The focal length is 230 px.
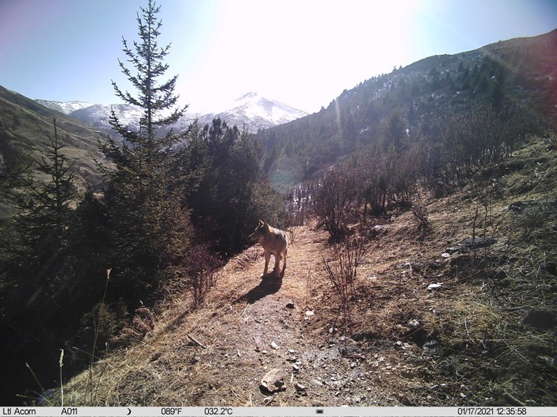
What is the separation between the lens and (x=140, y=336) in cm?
457

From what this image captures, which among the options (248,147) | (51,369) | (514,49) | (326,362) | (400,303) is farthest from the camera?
(514,49)

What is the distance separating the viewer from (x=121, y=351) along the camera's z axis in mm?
4188

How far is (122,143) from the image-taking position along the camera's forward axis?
10.4m

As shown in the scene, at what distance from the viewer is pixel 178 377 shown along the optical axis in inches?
116

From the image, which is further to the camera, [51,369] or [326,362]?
[51,369]

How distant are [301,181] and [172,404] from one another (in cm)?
5000

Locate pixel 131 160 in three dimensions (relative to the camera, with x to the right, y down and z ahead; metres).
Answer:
(-4.94, -1.61, 7.64)

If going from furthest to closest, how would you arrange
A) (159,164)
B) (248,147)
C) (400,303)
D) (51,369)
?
(248,147) > (159,164) > (51,369) > (400,303)

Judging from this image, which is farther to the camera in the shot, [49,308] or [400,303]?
[49,308]

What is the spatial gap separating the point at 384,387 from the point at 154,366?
3.11 m

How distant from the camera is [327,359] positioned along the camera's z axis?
2.90 m

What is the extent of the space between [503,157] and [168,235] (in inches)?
589

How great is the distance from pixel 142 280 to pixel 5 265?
3273 mm

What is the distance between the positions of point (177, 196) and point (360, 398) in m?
8.09

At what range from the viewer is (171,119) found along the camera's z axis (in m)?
13.0

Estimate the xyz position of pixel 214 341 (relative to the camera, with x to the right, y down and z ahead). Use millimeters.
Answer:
(-1021, 2136, 3631)

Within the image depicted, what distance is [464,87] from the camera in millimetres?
56844

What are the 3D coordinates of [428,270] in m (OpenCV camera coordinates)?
(2.63, 1.08, 3.97)

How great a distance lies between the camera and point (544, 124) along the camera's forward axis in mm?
14422

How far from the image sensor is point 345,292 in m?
4.16

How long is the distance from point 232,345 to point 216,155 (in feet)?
45.9

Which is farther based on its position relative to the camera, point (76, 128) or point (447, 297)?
point (76, 128)
